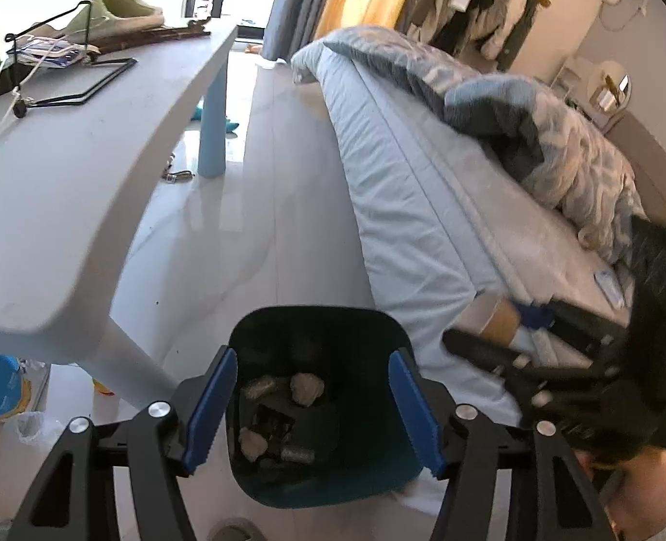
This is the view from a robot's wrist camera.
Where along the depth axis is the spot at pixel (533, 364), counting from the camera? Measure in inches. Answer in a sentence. In camera coordinates, the spot at pixel (533, 364) has a depth of 4.6 inches.
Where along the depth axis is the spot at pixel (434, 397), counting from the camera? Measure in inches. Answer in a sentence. In camera coordinates, the spot at pixel (434, 397) has a depth of 3.3 inches.
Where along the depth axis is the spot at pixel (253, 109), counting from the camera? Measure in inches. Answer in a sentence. In camera coordinates, the spot at pixel (253, 109) has a depth of 42.3 inches.
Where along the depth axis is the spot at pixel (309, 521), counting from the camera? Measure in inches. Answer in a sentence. In camera coordinates, the spot at pixel (309, 521) has a depth of 16.0 inches.
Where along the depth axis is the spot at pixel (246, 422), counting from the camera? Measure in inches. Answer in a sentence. In camera coordinates, the spot at pixel (246, 422) has a depth of 18.3 inches.
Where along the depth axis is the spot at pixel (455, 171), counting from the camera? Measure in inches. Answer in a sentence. In camera coordinates, the spot at pixel (455, 171) has a depth of 14.1 inches.
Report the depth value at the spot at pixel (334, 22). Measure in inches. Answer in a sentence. From the lens, the spot at pixel (334, 22) is about 51.2 inches away.
